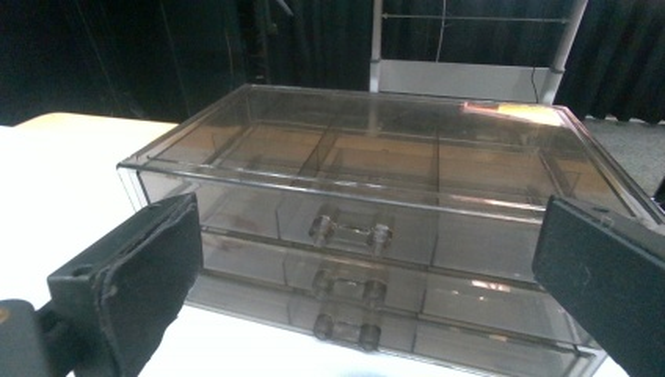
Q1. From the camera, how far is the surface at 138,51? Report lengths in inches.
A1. It's 52.1 inches away.

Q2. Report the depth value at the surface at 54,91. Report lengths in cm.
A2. Roughly 117.2 centimeters.

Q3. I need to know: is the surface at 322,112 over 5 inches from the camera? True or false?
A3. True

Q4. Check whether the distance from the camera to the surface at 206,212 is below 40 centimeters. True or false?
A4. True

